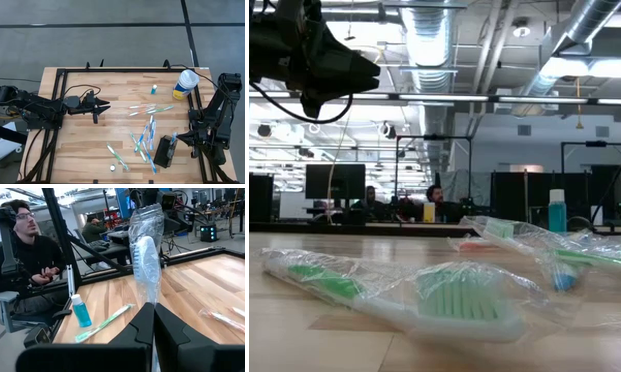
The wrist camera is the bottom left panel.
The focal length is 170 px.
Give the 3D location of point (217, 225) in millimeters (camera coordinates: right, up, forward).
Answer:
(3308, 1901, 5602)

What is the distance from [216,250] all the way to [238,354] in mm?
920

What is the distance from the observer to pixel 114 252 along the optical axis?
3.922 ft

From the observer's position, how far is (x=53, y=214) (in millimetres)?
707

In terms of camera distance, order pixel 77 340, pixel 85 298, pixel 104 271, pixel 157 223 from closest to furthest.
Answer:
pixel 157 223
pixel 77 340
pixel 85 298
pixel 104 271

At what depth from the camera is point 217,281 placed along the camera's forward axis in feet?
1.776

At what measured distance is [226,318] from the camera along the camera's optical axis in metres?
0.355

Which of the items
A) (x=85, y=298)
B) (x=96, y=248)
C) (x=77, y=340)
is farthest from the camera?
(x=96, y=248)

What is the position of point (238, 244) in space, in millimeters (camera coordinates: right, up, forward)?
(2952, 898, 4033)

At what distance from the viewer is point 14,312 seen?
145.3cm

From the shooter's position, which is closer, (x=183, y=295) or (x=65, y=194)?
(x=183, y=295)

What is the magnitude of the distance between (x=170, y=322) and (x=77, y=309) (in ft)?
1.330

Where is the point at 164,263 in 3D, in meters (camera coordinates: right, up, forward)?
(0.205, 0.080, 0.800)

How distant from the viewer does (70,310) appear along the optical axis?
0.573 m

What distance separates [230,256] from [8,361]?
86.58 inches

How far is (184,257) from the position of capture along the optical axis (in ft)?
2.683

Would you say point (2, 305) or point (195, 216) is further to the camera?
point (2, 305)

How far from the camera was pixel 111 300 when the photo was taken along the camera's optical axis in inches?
23.04

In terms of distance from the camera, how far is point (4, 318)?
4.673 feet

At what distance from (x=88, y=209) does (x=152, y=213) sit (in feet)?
17.408

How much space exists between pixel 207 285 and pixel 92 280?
504 millimetres

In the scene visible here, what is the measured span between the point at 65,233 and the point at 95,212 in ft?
15.342
